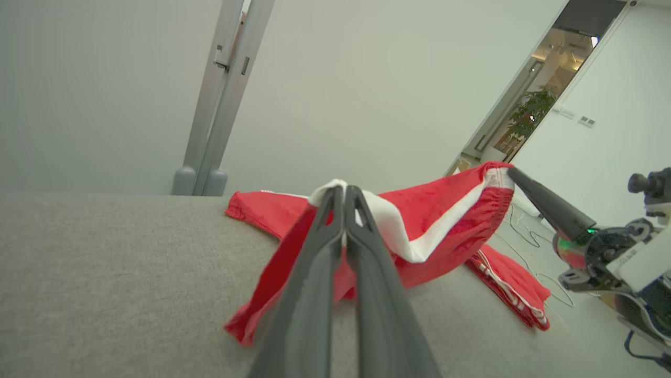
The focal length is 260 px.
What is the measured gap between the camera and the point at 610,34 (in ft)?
7.474

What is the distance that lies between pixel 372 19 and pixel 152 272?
624 millimetres

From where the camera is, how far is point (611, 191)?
2222 millimetres

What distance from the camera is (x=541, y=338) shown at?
1.235ft

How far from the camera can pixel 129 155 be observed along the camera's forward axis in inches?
19.07

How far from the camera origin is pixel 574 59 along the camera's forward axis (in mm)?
3362

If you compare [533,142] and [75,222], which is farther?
[533,142]

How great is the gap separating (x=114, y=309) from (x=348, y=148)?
0.660 meters

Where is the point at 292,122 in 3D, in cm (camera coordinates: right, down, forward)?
(-10.4, -14.2, 62.6)

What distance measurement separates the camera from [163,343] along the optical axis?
6.38 inches

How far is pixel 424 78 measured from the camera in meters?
0.761

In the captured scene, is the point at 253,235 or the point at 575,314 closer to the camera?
the point at 253,235

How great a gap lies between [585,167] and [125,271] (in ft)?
11.206

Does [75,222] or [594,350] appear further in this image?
[594,350]

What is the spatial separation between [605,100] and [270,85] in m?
3.279

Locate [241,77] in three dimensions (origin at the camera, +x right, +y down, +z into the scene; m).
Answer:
(-0.186, -0.206, 0.510)

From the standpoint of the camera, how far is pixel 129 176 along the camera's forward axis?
503 millimetres

